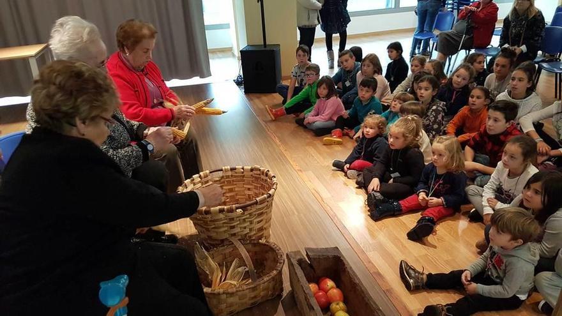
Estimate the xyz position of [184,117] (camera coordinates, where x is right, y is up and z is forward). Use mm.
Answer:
(-568, 238, 2451)

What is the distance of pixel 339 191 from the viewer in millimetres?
2809

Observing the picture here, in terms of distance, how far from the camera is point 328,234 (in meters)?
2.21

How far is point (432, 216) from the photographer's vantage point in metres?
2.37

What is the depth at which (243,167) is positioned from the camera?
7.00 feet

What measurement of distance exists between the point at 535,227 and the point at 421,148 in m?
1.22

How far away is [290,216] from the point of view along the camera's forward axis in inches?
93.9

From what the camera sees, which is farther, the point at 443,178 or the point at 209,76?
the point at 209,76

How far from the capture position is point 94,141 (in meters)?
1.17

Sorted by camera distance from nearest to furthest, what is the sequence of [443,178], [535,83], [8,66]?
[443,178] < [535,83] < [8,66]

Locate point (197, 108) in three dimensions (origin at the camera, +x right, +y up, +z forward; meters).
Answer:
(-0.51, 0.30, 2.54)

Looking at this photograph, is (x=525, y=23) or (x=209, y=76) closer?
(x=525, y=23)

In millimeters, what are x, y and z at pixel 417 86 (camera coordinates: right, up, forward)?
(1101, 575, 3330)

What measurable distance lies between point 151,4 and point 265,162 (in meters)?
2.95

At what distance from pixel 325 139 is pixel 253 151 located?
689mm

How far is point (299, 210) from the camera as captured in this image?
2.45 meters

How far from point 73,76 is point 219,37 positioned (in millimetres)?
7078

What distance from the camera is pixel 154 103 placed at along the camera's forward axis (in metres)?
2.49

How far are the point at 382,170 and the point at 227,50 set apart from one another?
5.80m

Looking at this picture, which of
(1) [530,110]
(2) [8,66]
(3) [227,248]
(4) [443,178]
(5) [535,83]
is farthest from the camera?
(2) [8,66]

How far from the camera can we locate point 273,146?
329cm

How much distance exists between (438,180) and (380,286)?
0.89 m

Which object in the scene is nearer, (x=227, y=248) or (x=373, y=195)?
(x=227, y=248)
